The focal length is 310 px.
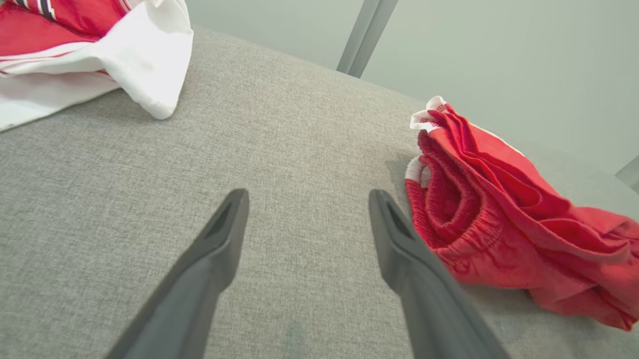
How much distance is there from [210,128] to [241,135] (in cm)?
2.3

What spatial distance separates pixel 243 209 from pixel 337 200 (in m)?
0.126

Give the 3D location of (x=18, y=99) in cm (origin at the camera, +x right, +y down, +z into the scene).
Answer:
(-19.0, -5.1, 17.3)

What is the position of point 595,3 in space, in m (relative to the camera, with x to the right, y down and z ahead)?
(0.627, -0.401, 0.694)

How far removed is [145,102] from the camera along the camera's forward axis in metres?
0.190

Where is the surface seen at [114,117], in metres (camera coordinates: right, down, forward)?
(-0.140, -0.043, 0.196)

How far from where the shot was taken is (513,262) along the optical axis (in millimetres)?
179

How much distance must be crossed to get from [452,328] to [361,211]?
155 mm

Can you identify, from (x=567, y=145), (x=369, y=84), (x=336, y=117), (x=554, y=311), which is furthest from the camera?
(x=567, y=145)

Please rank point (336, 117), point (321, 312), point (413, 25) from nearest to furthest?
point (321, 312) → point (336, 117) → point (413, 25)

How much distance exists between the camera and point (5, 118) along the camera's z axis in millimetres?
161

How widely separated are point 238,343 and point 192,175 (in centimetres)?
10.3

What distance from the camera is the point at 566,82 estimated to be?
815 mm

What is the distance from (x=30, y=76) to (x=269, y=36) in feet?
1.872

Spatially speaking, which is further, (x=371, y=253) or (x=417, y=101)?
(x=417, y=101)

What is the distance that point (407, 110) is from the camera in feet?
1.272

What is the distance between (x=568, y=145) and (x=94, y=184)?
1.182m

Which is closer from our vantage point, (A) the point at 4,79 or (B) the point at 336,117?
(A) the point at 4,79

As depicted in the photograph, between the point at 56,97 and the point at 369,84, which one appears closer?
the point at 56,97

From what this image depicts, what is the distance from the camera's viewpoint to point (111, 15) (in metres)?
0.226

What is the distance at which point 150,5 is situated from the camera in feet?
0.680

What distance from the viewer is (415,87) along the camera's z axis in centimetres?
79.4

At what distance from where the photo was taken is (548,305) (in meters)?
0.205
